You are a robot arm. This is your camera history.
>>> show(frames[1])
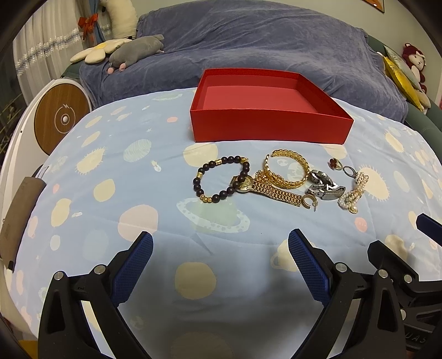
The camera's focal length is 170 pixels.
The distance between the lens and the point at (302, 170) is 7.6 inches.
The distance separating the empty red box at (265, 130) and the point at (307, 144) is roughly 2.6 inches.
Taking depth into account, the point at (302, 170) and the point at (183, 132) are 7.0 inches apart.
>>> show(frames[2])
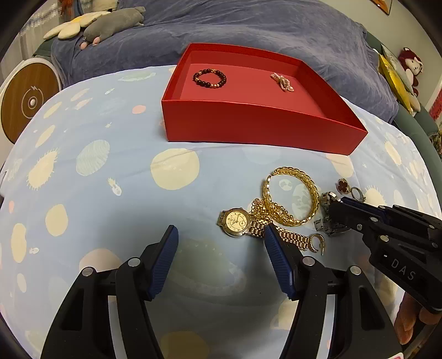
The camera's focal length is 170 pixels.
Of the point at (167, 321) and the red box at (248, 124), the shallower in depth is the point at (167, 321).
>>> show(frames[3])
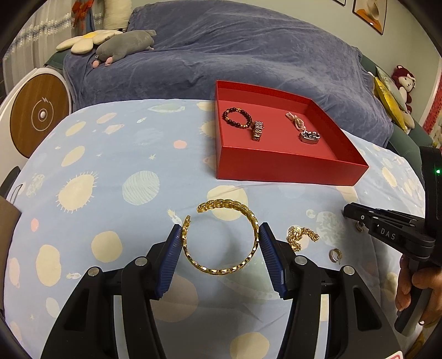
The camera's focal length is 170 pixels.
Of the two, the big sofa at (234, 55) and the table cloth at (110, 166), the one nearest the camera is the table cloth.
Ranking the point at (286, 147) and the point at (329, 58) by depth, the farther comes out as the point at (329, 58).
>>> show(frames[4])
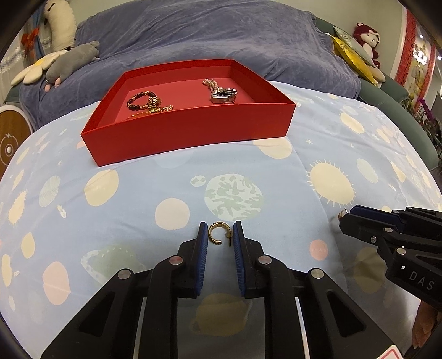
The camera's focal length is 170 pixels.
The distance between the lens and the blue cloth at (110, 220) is 5.0 inches.
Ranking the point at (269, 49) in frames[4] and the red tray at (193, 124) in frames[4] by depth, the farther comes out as the point at (269, 49) in frames[4].
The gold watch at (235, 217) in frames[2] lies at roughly 5.1 inches from the camera.
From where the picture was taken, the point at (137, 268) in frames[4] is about 4.2 inches away.
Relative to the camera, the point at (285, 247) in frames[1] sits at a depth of 5.4 inches.
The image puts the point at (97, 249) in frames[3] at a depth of 5.0 inches.
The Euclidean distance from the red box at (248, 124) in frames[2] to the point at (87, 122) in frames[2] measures 8.6 inches.
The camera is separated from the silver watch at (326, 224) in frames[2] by 5.4 inches.
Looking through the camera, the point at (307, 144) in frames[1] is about 8.8 inches away.
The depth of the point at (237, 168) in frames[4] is 6.7 inches.
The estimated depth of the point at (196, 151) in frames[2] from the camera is 6.4 inches.
